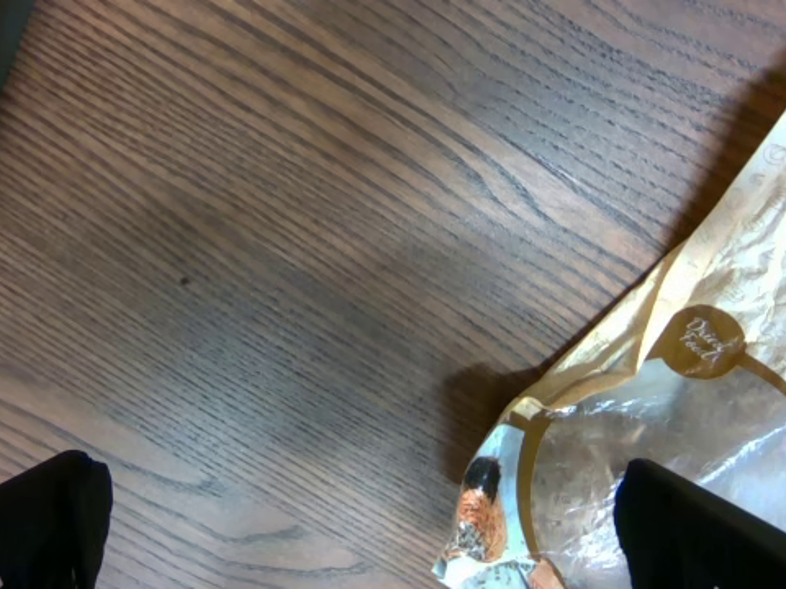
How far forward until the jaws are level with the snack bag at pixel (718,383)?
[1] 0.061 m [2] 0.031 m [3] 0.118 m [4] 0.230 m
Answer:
1
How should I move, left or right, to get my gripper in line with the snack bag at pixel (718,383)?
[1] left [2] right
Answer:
2
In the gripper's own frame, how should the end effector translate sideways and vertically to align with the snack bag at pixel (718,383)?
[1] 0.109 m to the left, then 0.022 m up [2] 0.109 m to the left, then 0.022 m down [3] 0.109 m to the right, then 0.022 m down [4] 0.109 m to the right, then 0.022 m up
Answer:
3
